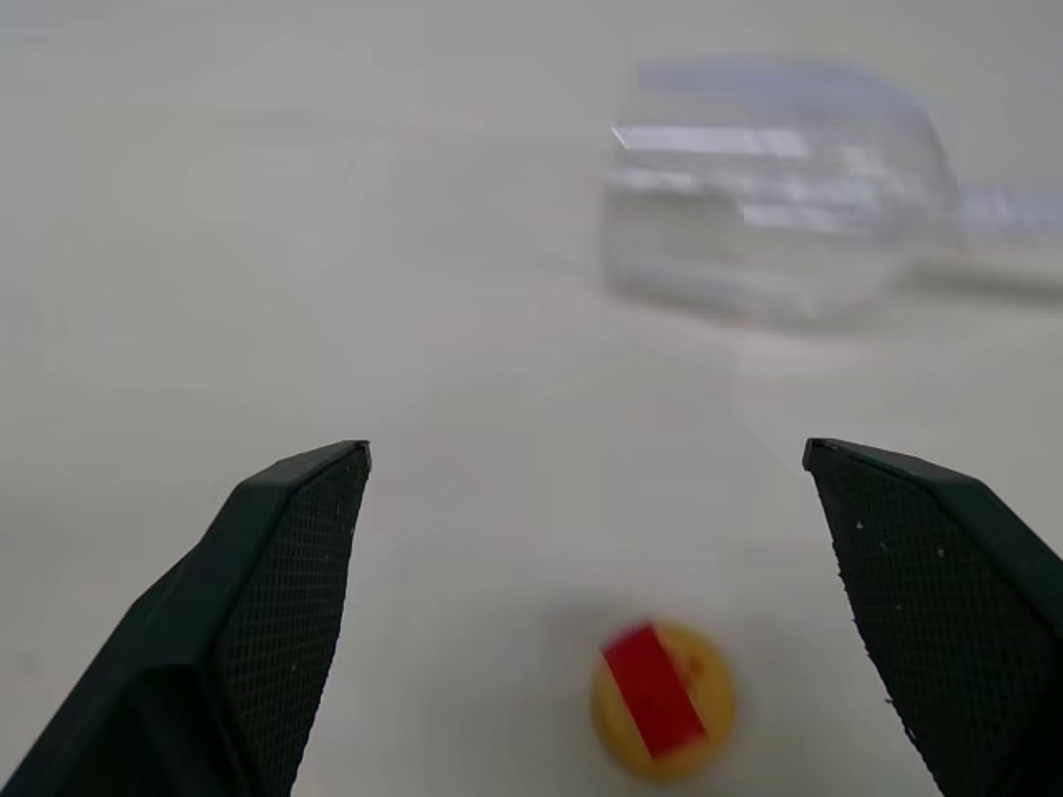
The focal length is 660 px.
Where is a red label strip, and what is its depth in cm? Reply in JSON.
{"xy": [651, 688], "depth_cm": 13.3}
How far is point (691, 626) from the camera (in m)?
0.14
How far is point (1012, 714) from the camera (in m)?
0.06
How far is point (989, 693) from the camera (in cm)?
6.4
